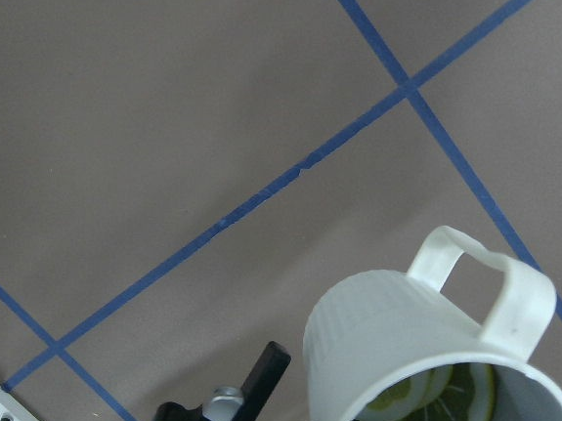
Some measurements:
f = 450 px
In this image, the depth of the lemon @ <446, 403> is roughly 19.6 cm.
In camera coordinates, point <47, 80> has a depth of 36.3 cm.
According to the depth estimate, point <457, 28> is 33.0 cm from the camera.
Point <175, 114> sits 36.3 cm from the camera.
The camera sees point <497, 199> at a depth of 36.3 cm.
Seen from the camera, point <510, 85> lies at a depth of 33.8 cm.
